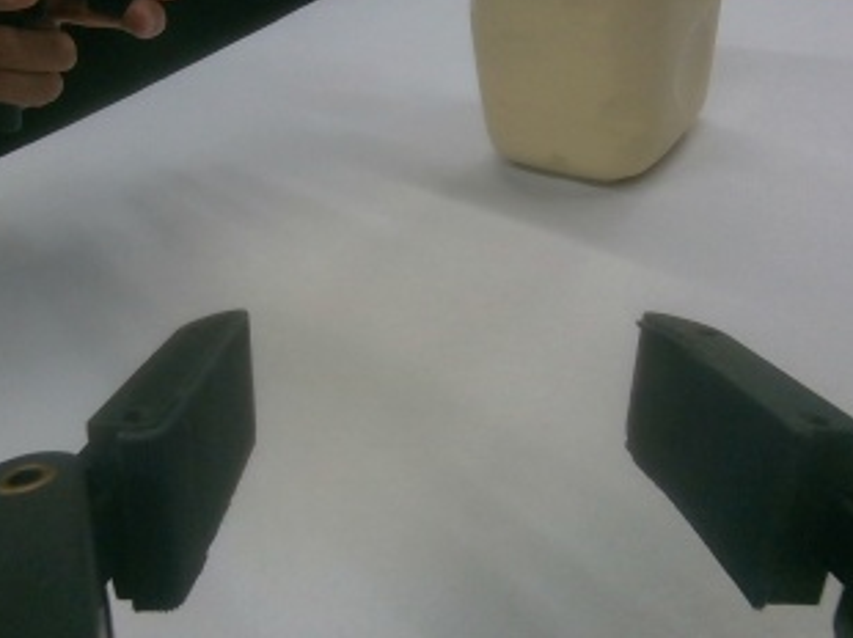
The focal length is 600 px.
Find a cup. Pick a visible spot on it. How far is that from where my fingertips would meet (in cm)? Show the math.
Where the fingertips would meet: pixel (434, 342), depth ≈ 11.2 cm
Cup: pixel (595, 67), depth ≈ 22.6 cm
Ahead = object depth − fingertip depth = 22.6 − 11.2 = 11.4 cm
Right of the fingertips ≈ 7.0 cm
Down from the fingertips ≈ -9.8 cm
Total distance = √(ahead² + right² + down²) = √(11.4² + 7.0² + (-9.8)²) = 16.6 cm
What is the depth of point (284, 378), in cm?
22.4
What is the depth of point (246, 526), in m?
0.182
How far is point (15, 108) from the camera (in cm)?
25.7
